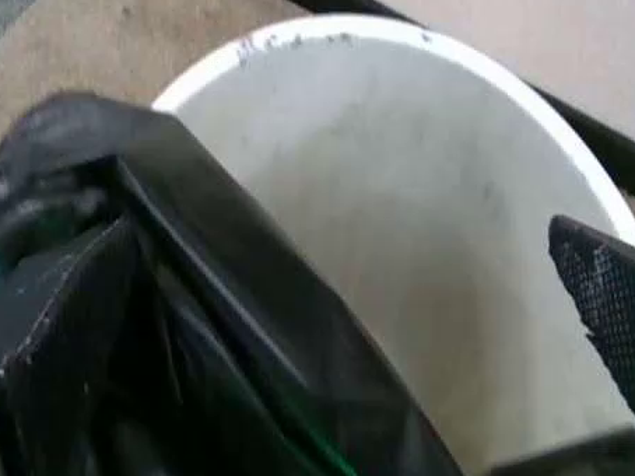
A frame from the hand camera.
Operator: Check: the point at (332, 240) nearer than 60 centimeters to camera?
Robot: yes
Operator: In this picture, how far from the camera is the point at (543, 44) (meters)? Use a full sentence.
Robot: The estimated depth of the point at (543, 44) from the camera is 0.490 meters.
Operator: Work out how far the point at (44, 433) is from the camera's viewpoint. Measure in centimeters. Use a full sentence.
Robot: Measured from the camera, the point at (44, 433) is 7.2 centimeters away.
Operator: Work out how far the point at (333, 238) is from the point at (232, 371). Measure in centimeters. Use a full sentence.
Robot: Taking depth into account, the point at (333, 238) and the point at (232, 371) are 23.7 centimeters apart.
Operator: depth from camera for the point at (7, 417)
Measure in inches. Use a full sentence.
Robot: The depth of the point at (7, 417) is 2.5 inches.
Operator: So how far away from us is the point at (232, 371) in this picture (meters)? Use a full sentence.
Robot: From the viewpoint of this photo, the point at (232, 371) is 0.109 meters away.
